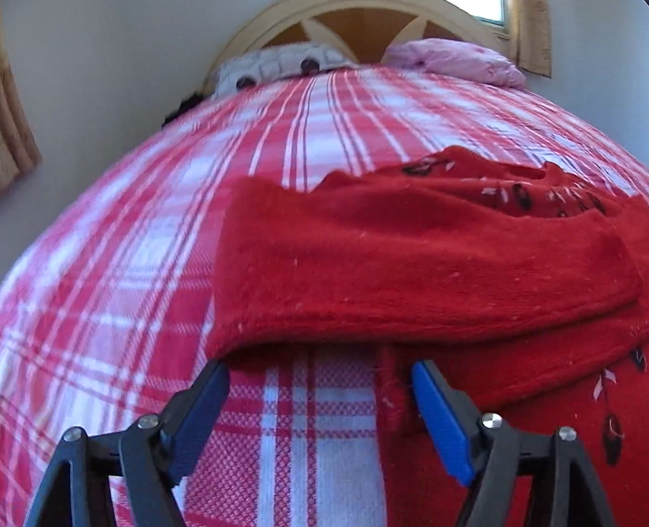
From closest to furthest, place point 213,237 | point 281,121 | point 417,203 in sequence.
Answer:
1. point 417,203
2. point 213,237
3. point 281,121

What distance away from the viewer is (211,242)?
0.22 meters

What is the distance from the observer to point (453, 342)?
0.11 metres

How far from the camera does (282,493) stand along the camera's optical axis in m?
0.09

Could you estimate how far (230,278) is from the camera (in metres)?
0.13

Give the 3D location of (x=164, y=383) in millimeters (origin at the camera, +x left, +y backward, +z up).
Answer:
(87, -130, -64)

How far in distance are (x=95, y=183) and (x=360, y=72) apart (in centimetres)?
97.0

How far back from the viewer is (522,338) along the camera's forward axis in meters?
0.11

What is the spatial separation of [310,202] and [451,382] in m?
0.14

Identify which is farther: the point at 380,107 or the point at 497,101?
the point at 497,101

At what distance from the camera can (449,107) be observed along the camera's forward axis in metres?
0.49

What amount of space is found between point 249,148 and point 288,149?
6.9 cm

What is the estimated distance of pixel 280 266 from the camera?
5.31 inches

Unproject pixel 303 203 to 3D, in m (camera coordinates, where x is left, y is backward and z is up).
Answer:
(0.013, -0.184, 0.039)

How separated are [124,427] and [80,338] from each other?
0.10 metres

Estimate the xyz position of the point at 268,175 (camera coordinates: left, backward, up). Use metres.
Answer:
(0.057, -0.289, 0.092)

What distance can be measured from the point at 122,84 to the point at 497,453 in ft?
6.84

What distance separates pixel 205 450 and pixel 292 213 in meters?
0.14

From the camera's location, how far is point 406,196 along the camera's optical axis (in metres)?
0.19

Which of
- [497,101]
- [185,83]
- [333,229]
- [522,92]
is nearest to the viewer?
[333,229]

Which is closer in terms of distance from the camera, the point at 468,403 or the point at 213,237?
the point at 468,403

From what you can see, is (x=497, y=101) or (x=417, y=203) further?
(x=497, y=101)

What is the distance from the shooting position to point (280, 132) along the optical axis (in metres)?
0.40
